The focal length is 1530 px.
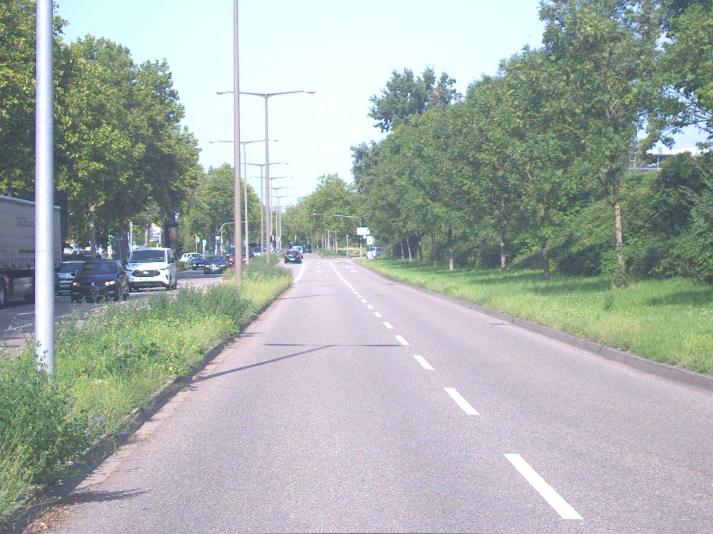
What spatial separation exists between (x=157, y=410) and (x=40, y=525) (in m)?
5.96

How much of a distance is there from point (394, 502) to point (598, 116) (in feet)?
124

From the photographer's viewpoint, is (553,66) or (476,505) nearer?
(476,505)

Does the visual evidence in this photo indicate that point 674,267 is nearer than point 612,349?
No

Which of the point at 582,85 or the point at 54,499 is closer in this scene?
the point at 54,499

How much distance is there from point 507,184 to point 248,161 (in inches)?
586

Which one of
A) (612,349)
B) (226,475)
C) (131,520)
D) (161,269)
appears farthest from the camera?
(161,269)

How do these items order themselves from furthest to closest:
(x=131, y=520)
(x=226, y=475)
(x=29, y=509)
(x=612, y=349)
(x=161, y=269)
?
(x=161, y=269) > (x=612, y=349) > (x=226, y=475) > (x=131, y=520) > (x=29, y=509)

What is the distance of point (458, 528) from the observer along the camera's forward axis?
29.3ft

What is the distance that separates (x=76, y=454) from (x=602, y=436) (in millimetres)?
6399

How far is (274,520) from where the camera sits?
929cm

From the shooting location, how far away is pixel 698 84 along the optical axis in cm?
2946

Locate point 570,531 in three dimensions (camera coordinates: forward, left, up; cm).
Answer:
(900, -126, -155)

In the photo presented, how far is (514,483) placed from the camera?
35.6 feet

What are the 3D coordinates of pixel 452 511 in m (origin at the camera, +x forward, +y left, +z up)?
(9.57, -0.60, -1.52)

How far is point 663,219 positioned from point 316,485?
5302 centimetres

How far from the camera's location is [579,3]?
1746 inches

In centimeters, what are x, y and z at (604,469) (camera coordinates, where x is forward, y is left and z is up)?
(1170, -190, -154)

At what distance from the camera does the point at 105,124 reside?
72704 mm

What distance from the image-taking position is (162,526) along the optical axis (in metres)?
8.98

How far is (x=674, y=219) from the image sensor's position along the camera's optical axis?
6015 cm

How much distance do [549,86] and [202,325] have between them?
21.0m

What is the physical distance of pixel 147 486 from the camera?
34.7 ft
